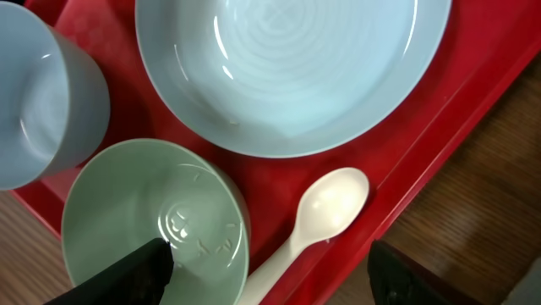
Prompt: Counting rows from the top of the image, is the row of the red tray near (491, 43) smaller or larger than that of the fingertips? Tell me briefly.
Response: The row number is smaller for the red tray near (491, 43).

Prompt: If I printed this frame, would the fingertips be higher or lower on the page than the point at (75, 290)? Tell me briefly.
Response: The fingertips are higher in the frame.

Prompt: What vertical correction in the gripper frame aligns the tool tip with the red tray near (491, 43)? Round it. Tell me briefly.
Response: Shift 0.06 m up.

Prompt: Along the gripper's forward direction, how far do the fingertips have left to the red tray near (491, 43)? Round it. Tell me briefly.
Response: Still 0.10 m.

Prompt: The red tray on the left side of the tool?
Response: no

